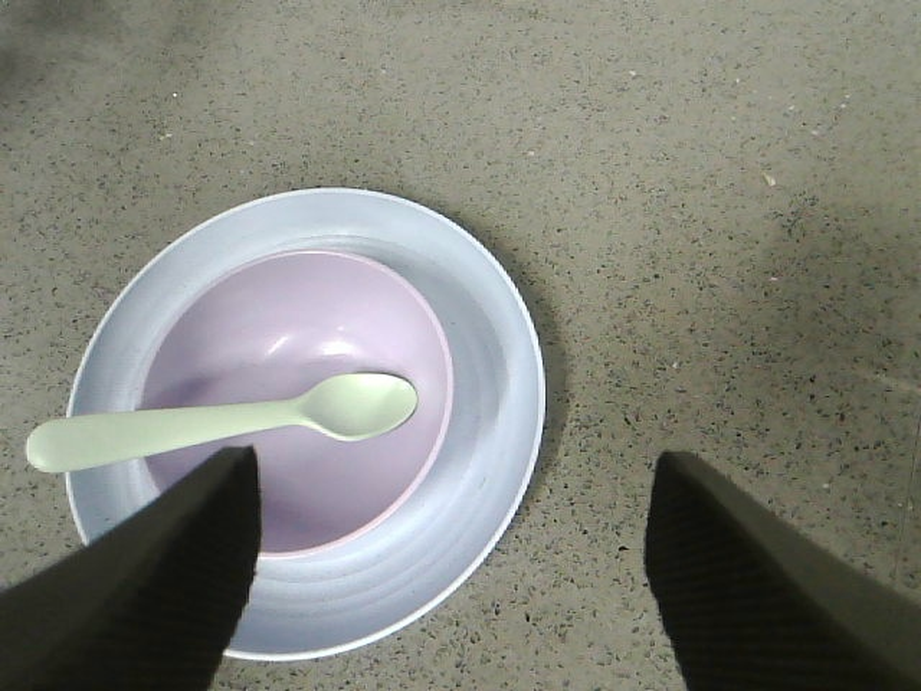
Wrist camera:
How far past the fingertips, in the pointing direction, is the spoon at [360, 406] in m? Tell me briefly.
I'd say 0.198 m.
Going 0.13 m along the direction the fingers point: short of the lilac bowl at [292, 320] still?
yes
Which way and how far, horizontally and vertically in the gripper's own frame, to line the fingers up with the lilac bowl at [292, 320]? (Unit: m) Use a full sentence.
The gripper should go 0.081 m to the left and 0.057 m down.
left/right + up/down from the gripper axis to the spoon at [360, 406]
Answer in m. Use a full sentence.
It's 0.045 m to the left and 0.089 m down in the gripper's frame.
